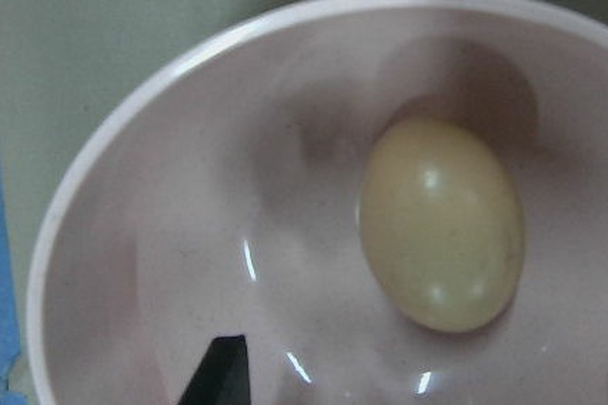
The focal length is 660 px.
- the egg measured width: 4.1 cm
